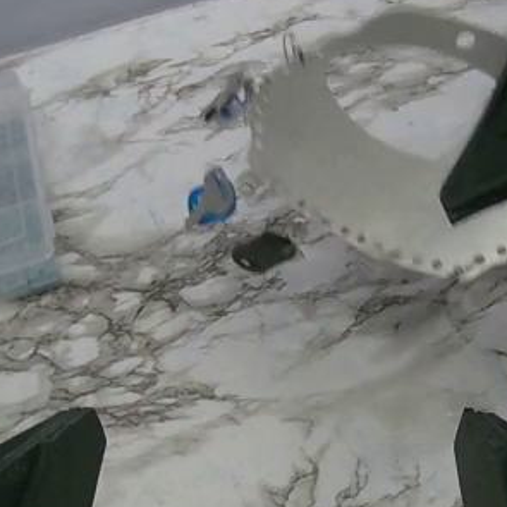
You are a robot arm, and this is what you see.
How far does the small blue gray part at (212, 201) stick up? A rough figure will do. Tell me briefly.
It's 2 centimetres tall.
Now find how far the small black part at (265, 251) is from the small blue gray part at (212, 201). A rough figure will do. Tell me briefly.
Roughly 6 centimetres.
